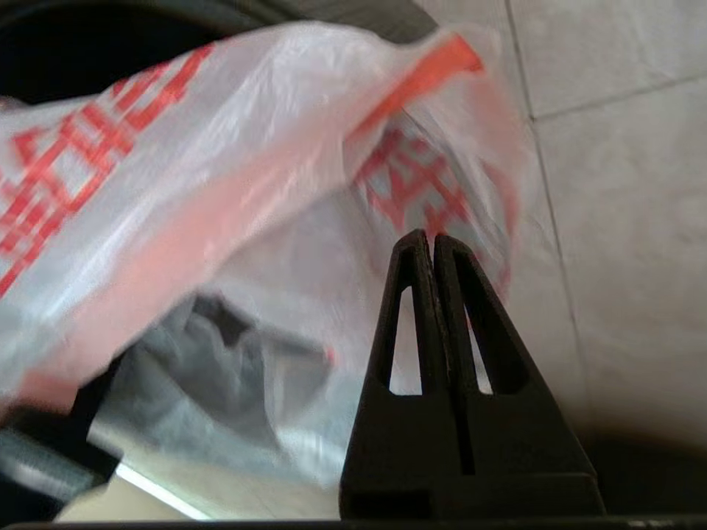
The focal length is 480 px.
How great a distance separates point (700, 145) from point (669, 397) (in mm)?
299

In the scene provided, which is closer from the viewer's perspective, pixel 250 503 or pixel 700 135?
pixel 700 135

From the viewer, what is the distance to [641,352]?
47.7cm

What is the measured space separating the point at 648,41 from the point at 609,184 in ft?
0.37

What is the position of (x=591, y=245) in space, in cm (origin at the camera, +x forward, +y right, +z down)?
(42.2, 22.0, -1.8)

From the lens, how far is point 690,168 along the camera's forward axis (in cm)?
35.8

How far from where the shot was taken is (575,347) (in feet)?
1.63

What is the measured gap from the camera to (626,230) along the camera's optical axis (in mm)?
403

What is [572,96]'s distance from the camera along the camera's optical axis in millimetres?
352

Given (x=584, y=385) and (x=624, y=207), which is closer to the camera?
(x=624, y=207)

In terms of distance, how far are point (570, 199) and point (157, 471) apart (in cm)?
88.1

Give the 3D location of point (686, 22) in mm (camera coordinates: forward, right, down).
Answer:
(302, 226, -166)

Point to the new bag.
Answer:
(141, 185)

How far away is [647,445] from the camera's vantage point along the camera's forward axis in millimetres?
541

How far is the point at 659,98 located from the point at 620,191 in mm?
81

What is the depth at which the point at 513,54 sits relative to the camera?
0.35 metres

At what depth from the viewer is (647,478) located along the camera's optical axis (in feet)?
1.56

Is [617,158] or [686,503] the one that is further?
[686,503]
